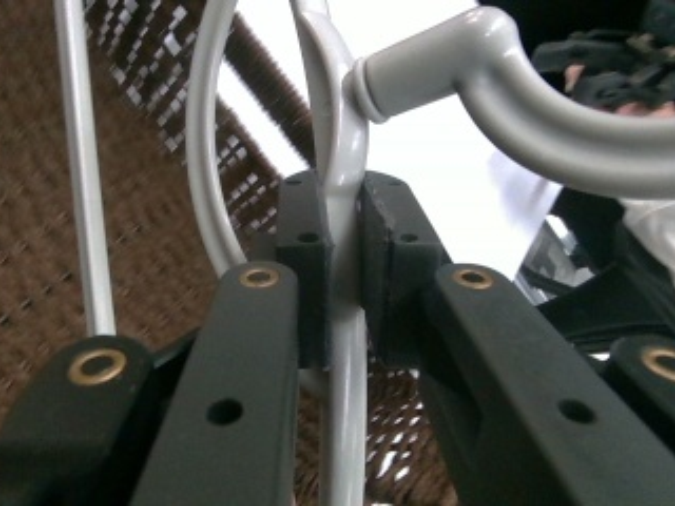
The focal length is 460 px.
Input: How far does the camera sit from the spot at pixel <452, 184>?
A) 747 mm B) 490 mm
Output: B)
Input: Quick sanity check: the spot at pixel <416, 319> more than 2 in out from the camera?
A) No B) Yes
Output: B)
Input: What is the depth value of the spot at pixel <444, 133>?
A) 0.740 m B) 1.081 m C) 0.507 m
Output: C)
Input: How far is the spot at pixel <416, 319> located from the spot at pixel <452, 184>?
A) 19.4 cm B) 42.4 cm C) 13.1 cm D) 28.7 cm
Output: B)
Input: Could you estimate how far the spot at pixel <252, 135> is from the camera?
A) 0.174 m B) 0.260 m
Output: B)
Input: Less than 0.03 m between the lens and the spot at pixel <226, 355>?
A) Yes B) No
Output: B)
